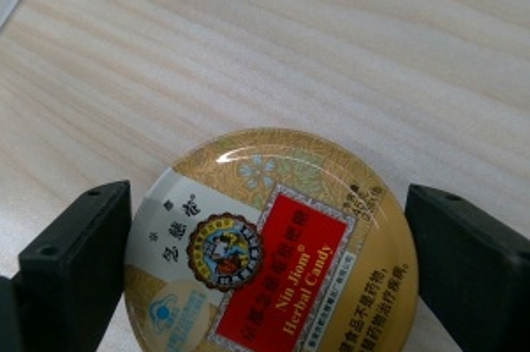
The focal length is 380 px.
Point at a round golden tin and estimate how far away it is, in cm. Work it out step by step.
Pixel: (272, 268)
Edges: (127, 255), (414, 259)
Size in pixels = √((414 - 127)² + (259 - 255)²) = 287 px
Real size ≈ 5.8 cm
Depth = focal length × real size / size in pixels = 380 × 5.8 / 287 = 7.7 cm
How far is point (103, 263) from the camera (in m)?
0.07
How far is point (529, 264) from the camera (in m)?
0.06
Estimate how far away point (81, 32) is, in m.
0.12
